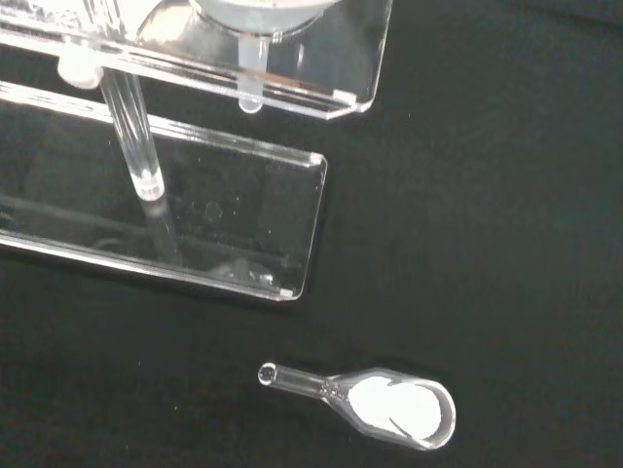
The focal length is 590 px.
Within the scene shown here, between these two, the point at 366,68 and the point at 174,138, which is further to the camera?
the point at 174,138

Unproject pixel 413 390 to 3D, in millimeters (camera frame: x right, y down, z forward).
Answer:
(54, 84, 324)

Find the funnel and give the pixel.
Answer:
(262, 13)

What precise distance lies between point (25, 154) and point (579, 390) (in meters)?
0.351

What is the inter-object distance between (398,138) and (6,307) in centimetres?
25.3

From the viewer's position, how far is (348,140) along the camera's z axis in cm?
38.7

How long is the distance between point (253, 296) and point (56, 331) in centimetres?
10.6

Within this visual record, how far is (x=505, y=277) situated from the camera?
1.202ft

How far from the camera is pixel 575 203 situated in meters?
0.392

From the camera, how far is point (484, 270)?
366 millimetres

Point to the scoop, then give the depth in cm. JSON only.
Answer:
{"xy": [395, 406], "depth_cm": 32.1}

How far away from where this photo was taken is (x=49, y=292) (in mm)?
327

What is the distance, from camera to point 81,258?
0.335 metres

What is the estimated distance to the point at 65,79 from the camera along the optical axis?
0.207 m

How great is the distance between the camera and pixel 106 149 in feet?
1.184

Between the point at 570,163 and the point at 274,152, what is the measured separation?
0.200 m

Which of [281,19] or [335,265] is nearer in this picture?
[281,19]

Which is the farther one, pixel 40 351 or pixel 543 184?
pixel 543 184

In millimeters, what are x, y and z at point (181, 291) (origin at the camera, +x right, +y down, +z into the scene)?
(-75, 32, 336)
